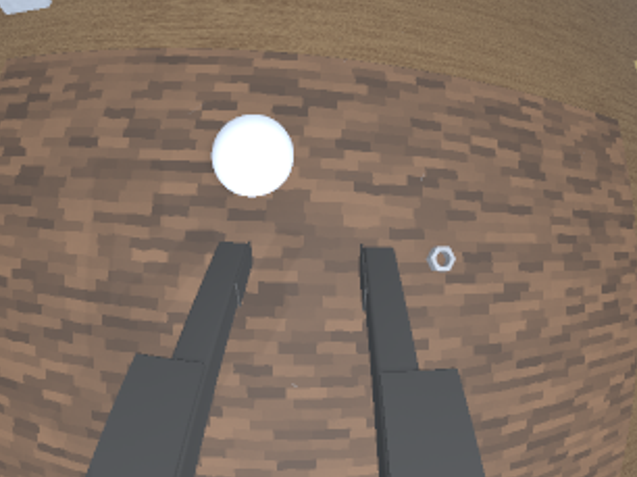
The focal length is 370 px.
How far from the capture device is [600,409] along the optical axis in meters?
0.303

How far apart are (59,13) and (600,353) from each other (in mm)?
2076

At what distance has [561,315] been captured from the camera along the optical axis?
0.308 m

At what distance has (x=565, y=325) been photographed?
307 millimetres

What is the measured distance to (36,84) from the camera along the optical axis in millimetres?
267

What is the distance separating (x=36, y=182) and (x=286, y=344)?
254 millimetres

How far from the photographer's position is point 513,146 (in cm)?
32.2

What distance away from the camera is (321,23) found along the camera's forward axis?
4.413 feet

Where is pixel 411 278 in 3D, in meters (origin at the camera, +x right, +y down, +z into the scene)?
(0.074, 0.032, 0.292)

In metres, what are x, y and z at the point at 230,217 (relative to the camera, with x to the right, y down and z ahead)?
(-0.067, -0.015, 0.279)

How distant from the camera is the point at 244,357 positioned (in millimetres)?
268

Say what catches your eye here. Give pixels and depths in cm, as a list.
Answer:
- ball (252, 155): 22.9 cm
- nut (434, 259): 28.6 cm

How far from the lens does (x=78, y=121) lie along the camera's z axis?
270mm

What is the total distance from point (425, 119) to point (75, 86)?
12.73 inches
